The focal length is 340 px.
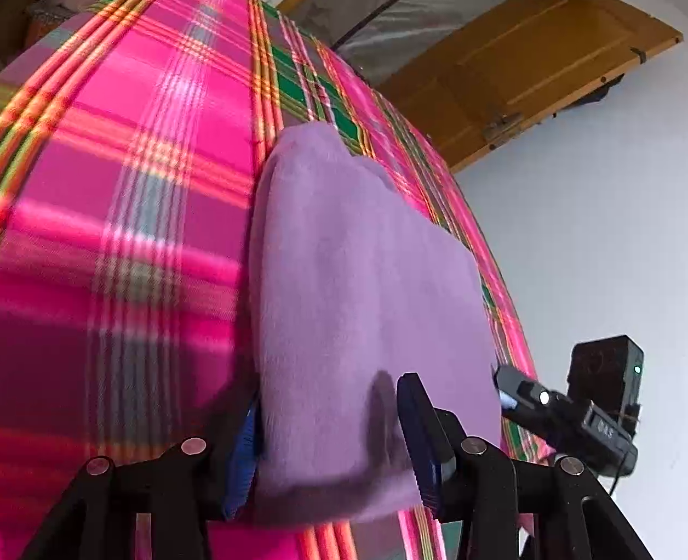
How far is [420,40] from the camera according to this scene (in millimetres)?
1632

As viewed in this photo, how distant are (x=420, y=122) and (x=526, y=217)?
25.92 inches

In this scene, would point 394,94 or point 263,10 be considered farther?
point 394,94

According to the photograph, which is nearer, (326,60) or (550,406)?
(550,406)

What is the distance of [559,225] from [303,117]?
1.184 metres

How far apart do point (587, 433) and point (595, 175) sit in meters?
1.289

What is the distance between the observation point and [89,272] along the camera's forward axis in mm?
91

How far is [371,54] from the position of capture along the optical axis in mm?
1701

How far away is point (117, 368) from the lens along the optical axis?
0.086 metres

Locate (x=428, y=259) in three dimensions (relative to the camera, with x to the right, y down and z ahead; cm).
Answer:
(5.3, -1.3, 20.9)

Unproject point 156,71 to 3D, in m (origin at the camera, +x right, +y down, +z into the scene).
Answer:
(-0.115, -0.131, 0.156)

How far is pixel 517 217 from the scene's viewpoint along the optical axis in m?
1.223

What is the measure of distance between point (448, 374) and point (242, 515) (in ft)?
0.417

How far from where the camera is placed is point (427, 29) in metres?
1.568

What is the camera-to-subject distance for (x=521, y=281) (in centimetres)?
114.7

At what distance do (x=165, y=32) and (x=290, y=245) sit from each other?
21.2 cm

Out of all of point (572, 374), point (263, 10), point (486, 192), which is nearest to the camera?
point (572, 374)

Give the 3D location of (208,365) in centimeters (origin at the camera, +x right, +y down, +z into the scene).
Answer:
(-4.9, 3.1, 11.3)

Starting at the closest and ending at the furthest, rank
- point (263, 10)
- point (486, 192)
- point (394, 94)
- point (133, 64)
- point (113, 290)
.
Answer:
point (113, 290) → point (133, 64) → point (263, 10) → point (486, 192) → point (394, 94)

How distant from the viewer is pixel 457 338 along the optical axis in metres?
0.196

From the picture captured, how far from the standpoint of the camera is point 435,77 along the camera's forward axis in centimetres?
149.9

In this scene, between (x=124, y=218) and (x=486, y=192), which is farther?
(x=486, y=192)

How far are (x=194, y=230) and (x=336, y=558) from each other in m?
0.153
